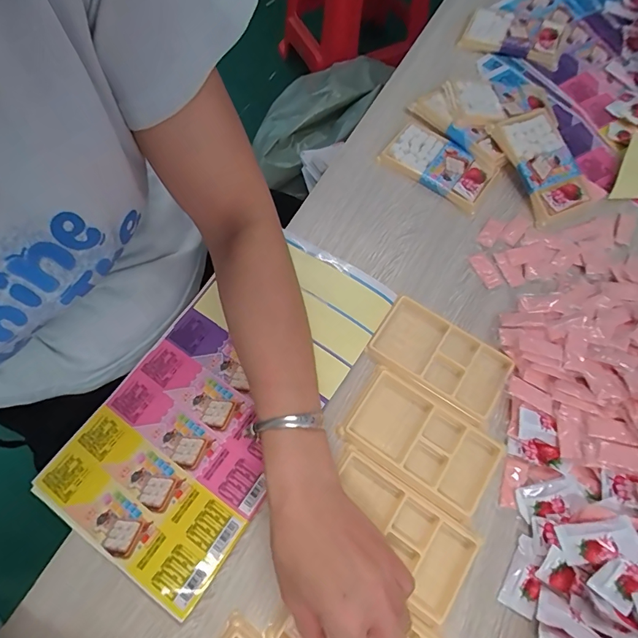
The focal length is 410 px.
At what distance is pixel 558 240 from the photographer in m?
0.471

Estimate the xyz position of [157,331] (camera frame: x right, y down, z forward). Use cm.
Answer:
(-16.4, 1.3, 41.9)

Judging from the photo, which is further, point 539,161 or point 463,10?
point 463,10

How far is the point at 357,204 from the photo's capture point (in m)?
0.481

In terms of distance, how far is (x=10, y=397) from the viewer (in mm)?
387

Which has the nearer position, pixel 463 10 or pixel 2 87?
pixel 2 87

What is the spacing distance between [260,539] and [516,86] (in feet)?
2.098

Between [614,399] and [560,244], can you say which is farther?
[560,244]

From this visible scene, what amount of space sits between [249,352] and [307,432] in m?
0.074

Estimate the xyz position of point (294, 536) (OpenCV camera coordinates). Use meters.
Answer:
(-0.016, 0.144, 0.273)

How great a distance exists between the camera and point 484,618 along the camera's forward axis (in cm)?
33.2

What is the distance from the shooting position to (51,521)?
965 mm

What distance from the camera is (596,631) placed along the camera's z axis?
309mm

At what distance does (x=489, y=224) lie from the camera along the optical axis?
0.473 m

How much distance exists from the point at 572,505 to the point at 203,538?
310 millimetres

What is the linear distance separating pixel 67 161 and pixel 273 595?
1.112 ft

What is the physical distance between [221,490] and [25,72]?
0.308 meters

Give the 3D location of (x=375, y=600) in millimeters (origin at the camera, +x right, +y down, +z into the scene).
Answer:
(36, 178, 260)

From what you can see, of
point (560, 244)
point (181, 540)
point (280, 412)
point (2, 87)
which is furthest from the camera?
point (560, 244)

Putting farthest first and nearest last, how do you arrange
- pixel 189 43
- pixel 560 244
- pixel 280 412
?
pixel 560 244 > pixel 280 412 > pixel 189 43

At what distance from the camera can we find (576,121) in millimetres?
545

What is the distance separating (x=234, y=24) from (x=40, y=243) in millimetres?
175

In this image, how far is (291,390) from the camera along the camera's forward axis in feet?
1.004
